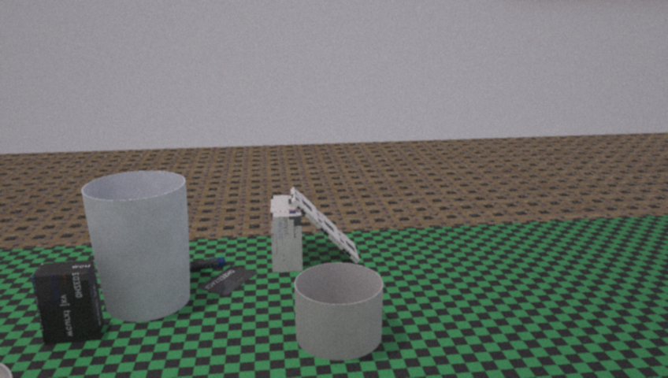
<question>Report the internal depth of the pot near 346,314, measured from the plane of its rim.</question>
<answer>~2.8 inches</answer>
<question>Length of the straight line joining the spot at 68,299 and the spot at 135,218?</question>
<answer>~5.0 inches</answer>
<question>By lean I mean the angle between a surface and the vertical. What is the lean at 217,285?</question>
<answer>~90°</answer>
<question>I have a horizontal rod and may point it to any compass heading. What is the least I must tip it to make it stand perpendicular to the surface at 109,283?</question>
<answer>~4°</answer>
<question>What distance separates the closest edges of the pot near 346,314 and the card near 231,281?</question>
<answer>~5.5 inches</answer>
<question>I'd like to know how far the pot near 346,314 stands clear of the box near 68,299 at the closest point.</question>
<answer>~10.0 inches</answer>
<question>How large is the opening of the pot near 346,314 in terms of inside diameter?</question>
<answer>~4.3 inches</answer>
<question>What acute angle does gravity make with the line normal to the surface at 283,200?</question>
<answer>~0°</answer>
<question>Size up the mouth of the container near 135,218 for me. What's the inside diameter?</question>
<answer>~5.2 inches</answer>
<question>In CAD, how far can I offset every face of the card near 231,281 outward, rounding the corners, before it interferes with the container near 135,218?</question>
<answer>~0.6 inches</answer>
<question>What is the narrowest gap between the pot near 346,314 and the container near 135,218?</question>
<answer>~6.8 inches</answer>
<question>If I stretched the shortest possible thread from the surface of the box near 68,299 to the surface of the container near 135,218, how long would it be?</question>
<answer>~0.5 inches</answer>
